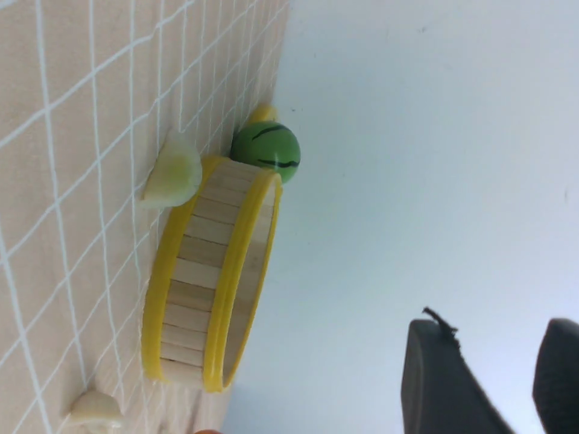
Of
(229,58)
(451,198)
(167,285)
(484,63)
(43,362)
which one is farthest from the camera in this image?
(451,198)

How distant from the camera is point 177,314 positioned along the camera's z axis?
1.412 feet

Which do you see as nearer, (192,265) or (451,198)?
(192,265)

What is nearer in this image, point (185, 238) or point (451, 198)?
point (185, 238)

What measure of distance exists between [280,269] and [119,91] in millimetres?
690

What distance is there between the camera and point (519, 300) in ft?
2.96

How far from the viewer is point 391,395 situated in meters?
1.04

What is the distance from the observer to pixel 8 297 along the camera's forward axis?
23.3 cm

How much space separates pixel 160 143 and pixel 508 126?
1.816ft

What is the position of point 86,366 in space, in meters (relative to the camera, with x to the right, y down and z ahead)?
(-0.134, 0.099, 0.358)

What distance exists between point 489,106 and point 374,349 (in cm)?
48.2

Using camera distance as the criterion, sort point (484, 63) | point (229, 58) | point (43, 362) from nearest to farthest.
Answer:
point (43, 362) < point (229, 58) < point (484, 63)

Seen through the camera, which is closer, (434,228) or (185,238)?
(185,238)

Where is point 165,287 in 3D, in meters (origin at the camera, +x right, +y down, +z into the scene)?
(-0.098, 0.056, 0.430)

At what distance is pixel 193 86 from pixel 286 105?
1.291ft

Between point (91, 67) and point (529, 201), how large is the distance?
72.2cm

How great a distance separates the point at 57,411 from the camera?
12.85 inches

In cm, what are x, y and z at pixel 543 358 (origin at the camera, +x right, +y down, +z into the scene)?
(5.2, 2.9, 11.2)

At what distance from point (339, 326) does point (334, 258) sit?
0.15 metres

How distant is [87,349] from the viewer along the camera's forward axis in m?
0.35

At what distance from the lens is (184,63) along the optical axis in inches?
15.35

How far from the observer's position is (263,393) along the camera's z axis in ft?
3.66

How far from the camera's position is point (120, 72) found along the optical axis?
284 mm
